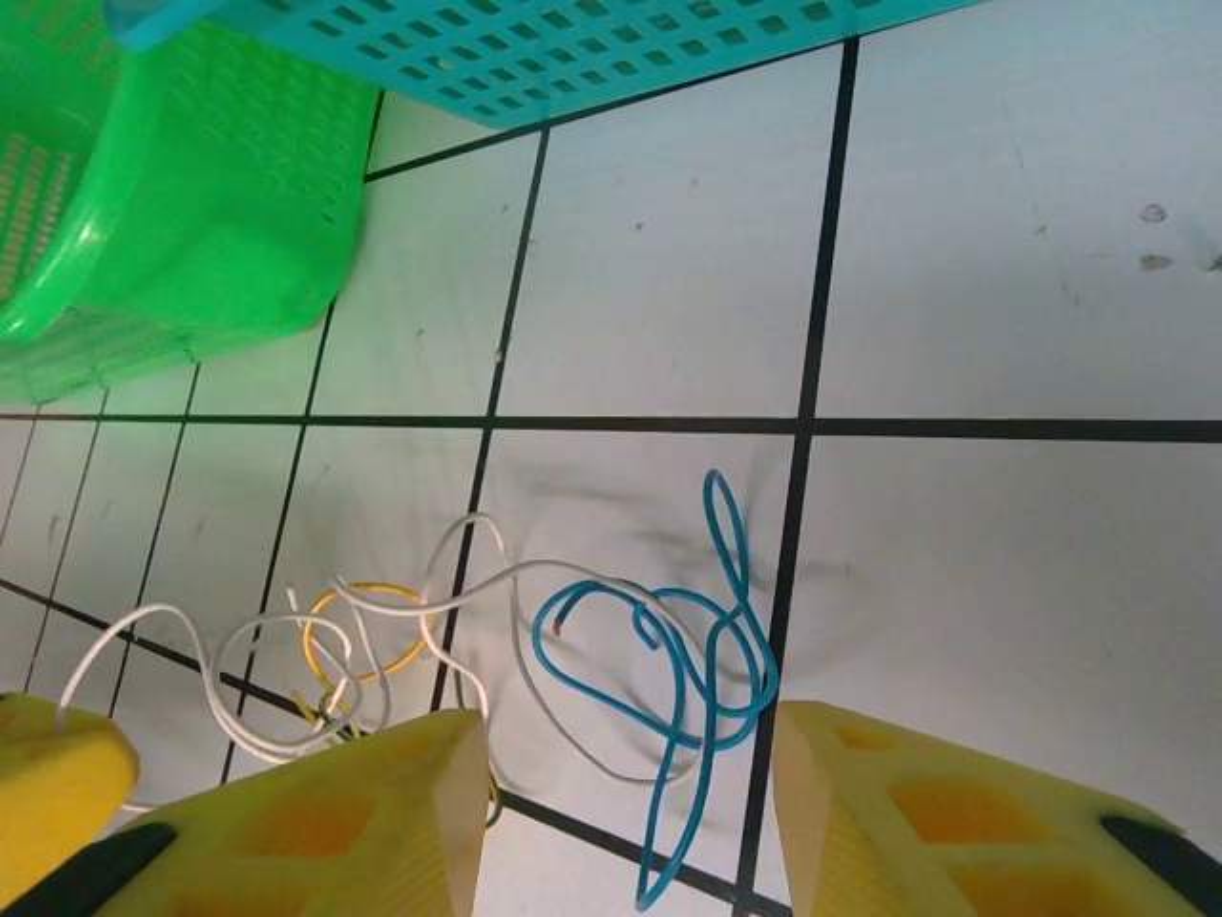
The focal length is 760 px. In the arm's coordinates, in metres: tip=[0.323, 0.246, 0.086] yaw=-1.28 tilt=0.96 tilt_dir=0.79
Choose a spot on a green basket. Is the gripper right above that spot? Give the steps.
Green basket: pixel (180, 180)
Where the gripper would land: (839, 736)
Gap right in the image ≈ -0.144 m
Gap up in the image ≈ 0.153 m
Image right, in the arm's axes = (cos(yaw), sin(yaw)) = (cos(-1.28), sin(-1.28)) = (0.287, -0.958)
Image up, in the arm's axes = (-sin(yaw), cos(yaw)) = (0.958, 0.287)
Move = gap right * image right + gap up * image up = -0.144 * (0.287, -0.958) + 0.153 * (0.958, 0.287) = (0.105, 0.182) m
Goal = tip + move = (0.323, 0.246) + (0.105, 0.182) = (0.428, 0.428) m
Distance to move = sqrt(0.105^2 + 0.182^2) = 0.210 m
Lined up (within 0.02 m)? 0.210 >= 0.02, so no
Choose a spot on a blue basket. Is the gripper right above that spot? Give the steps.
Blue basket: pixel (499, 62)
Where the gripper would land: (839, 736)
Gap right in the image ≈ -0.054 m
Gap up in the image ≈ 0.169 m
Image right, in the arm's axes = (cos(yaw), sin(yaw)) = (cos(-1.28), sin(-1.28)) = (0.287, -0.958)
Image up, in the arm's axes = (-sin(yaw), cos(yaw)) = (0.958, 0.287)
Move = gap right * image right + gap up * image up = -0.054 * (0.287, -0.958) + 0.169 * (0.958, 0.287) = (0.146, 0.100) m
Goal = tip + move = (0.323, 0.246) + (0.146, 0.100) = (0.469, 0.346) m
Distance to move = sqrt(0.146^2 + 0.100^2) = 0.177 m
Lined up (within 0.02 m)? 0.177 >= 0.02, so no
